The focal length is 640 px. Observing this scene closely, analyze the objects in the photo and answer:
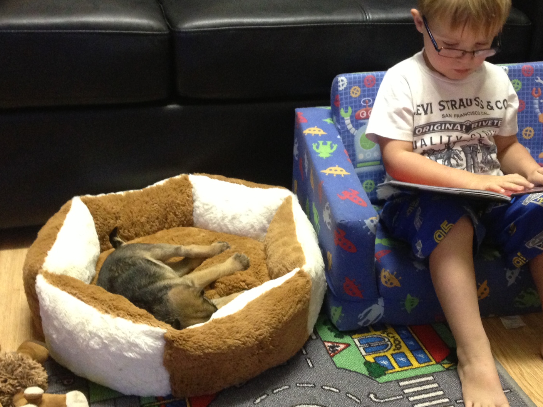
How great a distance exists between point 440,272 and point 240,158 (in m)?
0.68

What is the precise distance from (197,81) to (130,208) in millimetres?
345

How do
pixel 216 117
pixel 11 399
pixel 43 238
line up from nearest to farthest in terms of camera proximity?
1. pixel 11 399
2. pixel 43 238
3. pixel 216 117

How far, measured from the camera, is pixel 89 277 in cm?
140

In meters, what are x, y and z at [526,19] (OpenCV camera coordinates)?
(0.68, -0.49, 1.68)

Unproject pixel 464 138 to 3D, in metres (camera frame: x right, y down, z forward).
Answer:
(0.40, -0.14, 1.32)

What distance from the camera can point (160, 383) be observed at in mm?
1178

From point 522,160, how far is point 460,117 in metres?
0.17

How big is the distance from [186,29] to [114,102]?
0.24m

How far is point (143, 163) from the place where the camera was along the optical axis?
65.2 inches

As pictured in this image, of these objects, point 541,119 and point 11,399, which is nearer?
point 11,399

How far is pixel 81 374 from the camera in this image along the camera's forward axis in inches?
48.2

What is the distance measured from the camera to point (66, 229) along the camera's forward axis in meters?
1.40

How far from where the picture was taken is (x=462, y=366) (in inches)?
48.4

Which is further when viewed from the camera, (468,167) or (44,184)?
(44,184)

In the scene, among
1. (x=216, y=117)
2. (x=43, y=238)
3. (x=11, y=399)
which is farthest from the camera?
(x=216, y=117)

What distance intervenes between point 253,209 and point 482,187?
1.88ft

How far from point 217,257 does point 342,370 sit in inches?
16.0

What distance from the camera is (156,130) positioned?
1623 millimetres

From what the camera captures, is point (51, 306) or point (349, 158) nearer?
point (51, 306)

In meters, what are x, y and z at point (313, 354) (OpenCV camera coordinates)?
(0.09, 0.31, 1.30)

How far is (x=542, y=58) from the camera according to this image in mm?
1703

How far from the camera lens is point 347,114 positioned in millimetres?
1521
